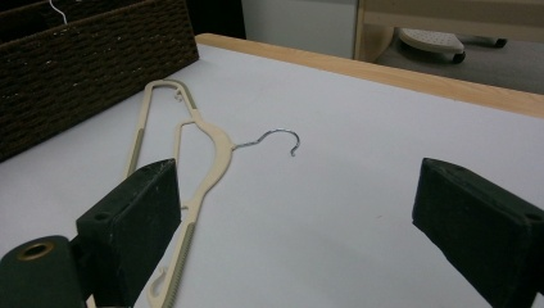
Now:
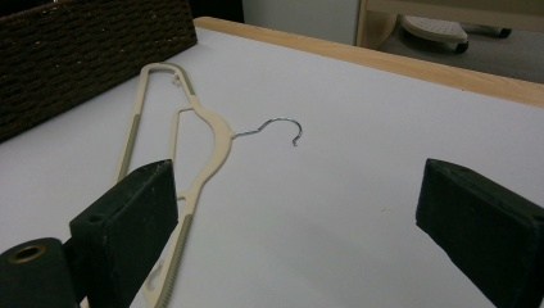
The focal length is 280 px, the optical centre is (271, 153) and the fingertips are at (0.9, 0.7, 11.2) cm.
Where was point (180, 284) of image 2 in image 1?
[183, 290]
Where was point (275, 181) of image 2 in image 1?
[274, 190]
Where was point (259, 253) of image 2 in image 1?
[260, 260]
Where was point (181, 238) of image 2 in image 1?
[184, 246]
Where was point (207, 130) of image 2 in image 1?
[208, 142]
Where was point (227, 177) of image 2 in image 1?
[228, 187]
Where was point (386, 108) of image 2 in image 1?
[381, 119]
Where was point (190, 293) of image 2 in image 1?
[193, 299]
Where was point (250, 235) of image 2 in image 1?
[251, 242]
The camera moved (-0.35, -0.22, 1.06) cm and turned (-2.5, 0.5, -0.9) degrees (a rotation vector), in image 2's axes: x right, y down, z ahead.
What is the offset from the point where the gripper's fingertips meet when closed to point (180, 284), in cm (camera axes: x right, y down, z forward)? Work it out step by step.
In image 1: (183, 290)
Lens distortion: small, but the parallax is too slight for a reliable depth
Estimated depth ≈ 20.8 cm
Right of the camera = (x - centre x) × depth / focal length = (180 - 271) × 20.8 / 280 = -6.8 cm
Down from the camera = (y - centre y) × depth / focal length = (284 - 153) × 20.8 / 280 = 9.7 cm
From the fingertips = (right, down, depth) - fingertips = (-6.8, 9.7, 20.8) - (0.9, 0.7, 11.2) = (-7.7, 9.0, 9.6) cm
Between the fingers? no
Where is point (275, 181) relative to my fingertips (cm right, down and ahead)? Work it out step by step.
In image 1: (274, 190)
Lens distortion: small
Without the rotation = (274, 190) rotated by (2.5, -0.5, 0.9) degrees = (271, 178)
Parallax in x = 271 - 275 = -4 px, too small to triangulate
Estimated depth ≈ 27.1 cm
Right of the camera = (x - centre x) × depth / focal length = (275 - 271) × 27.1 / 280 = 0.4 cm
Down from the camera = (y - centre y) × depth / focal length = (181 - 153) × 27.1 / 280 = 2.7 cm
From the fingertips = (right, down, depth) - fingertips = (0.4, 2.7, 27.1) - (0.9, 0.7, 11.2) = (-0.5, 2.0, 15.9) cm
Between the fingers? no
